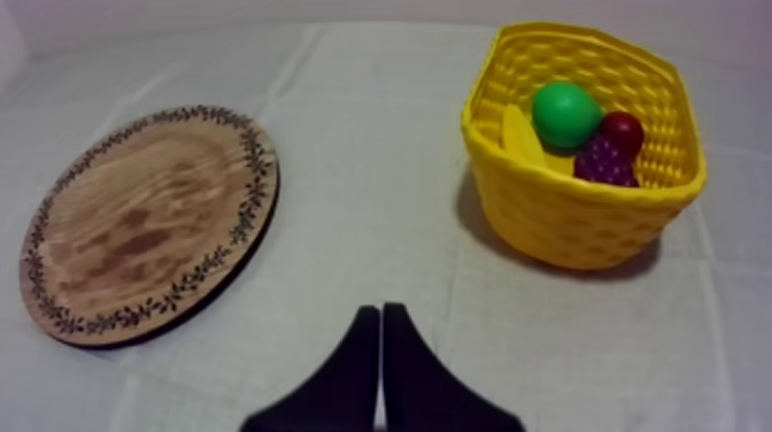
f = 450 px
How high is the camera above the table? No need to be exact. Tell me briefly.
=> It's 286 millimeters up.
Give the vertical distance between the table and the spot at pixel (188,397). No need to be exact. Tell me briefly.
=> Its height is 0 millimeters.
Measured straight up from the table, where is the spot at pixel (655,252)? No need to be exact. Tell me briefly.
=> It's 0 millimeters up.
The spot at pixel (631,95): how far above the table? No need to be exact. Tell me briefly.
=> It's 54 millimeters up.
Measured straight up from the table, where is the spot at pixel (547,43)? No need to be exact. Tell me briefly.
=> It's 85 millimeters up.
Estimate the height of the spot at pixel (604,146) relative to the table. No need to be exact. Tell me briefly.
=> Its height is 43 millimeters.
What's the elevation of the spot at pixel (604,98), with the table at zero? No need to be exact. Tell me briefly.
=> Its height is 40 millimeters.
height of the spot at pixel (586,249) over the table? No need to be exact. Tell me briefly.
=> Its height is 40 millimeters.
